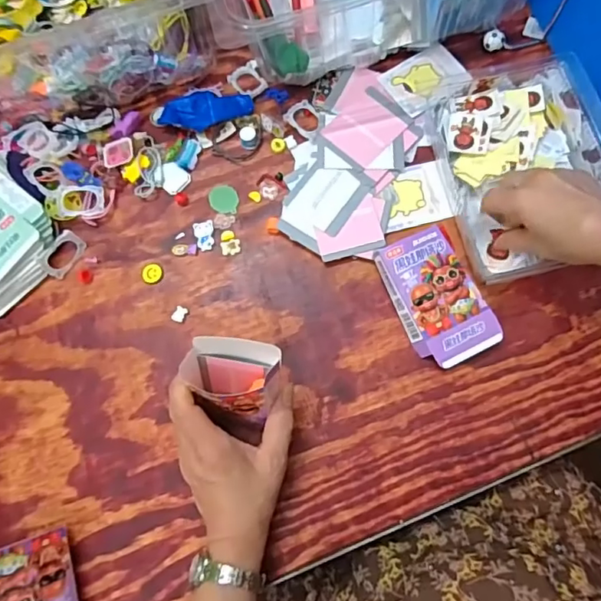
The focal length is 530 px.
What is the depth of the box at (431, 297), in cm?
48.8
